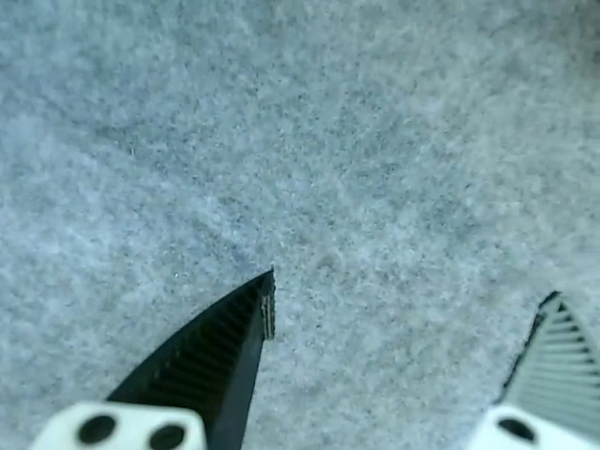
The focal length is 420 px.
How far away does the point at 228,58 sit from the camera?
0.369ft

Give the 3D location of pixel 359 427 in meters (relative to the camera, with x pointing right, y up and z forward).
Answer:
(0.020, -0.068, 0.144)

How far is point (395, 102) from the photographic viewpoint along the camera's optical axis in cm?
11.9

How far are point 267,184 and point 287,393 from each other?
0.07 m

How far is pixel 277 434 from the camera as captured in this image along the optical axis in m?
0.14

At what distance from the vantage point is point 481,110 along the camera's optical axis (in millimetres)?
121

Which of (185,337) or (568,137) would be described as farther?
(568,137)

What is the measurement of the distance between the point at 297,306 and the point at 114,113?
76mm

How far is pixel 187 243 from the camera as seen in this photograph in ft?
0.41

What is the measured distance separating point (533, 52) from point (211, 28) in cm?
8.8

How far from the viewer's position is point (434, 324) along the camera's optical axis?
13.7 cm

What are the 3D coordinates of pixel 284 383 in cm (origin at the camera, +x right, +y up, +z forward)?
(-0.5, -5.2, 13.9)

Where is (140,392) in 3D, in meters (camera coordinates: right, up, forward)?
(-0.031, -0.032, 0.082)

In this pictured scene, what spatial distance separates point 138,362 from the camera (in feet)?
0.44

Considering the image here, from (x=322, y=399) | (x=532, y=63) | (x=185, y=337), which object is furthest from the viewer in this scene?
(x=322, y=399)

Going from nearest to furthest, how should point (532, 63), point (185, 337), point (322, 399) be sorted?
point (185, 337)
point (532, 63)
point (322, 399)

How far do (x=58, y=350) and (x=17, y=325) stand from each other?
14mm

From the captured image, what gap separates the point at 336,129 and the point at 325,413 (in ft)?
0.30

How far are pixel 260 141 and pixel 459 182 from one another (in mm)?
60

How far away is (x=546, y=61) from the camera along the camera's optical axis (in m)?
0.12

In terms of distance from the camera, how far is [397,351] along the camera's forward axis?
13.8 centimetres

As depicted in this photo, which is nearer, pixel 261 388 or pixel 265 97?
pixel 265 97

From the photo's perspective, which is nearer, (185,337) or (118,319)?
(185,337)
